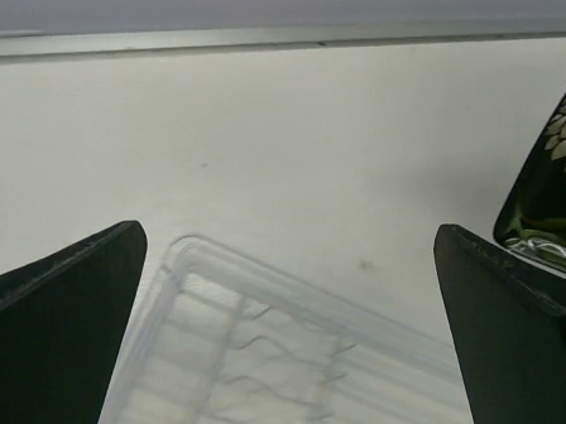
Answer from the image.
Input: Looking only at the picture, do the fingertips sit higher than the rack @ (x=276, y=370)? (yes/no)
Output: Yes.
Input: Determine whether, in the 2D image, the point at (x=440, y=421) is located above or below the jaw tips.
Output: Below.
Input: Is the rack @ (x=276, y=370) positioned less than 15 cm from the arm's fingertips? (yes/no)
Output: No.
